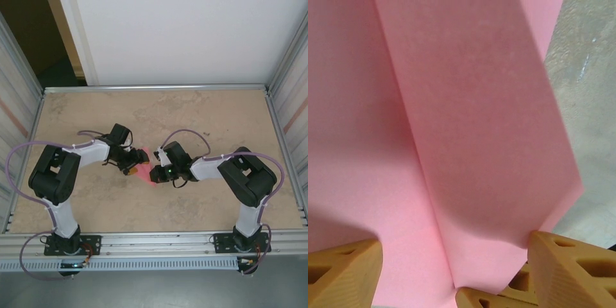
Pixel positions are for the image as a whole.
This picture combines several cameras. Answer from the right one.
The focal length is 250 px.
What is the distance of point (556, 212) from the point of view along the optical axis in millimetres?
103

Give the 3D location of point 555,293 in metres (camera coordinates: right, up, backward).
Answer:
(0.026, -0.040, -0.072)

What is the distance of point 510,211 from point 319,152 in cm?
6.8

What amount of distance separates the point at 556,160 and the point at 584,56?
0.175 feet

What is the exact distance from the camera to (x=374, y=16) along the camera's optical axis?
56 millimetres

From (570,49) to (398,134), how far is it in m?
0.081

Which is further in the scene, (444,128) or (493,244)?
(493,244)

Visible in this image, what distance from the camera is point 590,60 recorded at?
0.119 meters

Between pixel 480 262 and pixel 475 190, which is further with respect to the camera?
pixel 480 262

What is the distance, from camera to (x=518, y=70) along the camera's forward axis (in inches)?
3.12

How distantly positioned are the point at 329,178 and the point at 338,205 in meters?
0.011

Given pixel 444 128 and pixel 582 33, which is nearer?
pixel 444 128

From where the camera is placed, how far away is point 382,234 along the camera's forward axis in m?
0.089

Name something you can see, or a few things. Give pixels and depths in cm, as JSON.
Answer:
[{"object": "worktop", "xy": [611, 96], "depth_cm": 15.0}]

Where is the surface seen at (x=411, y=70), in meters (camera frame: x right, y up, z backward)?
(-0.014, 0.023, -0.067)

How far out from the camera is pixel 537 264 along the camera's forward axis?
85 millimetres

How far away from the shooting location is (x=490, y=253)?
107mm

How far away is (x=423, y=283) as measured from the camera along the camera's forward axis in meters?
0.120
